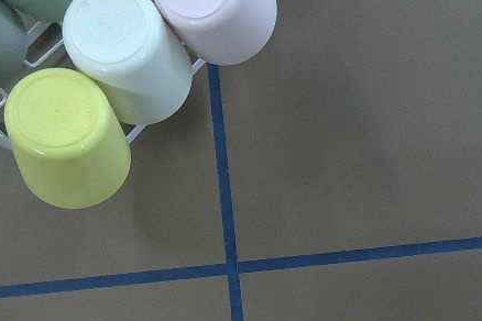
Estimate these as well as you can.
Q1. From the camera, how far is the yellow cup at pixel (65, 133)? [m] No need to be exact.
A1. 0.29 metres

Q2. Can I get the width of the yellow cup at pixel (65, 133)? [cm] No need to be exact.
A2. 6 centimetres

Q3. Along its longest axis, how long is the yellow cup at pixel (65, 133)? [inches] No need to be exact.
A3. 4 inches

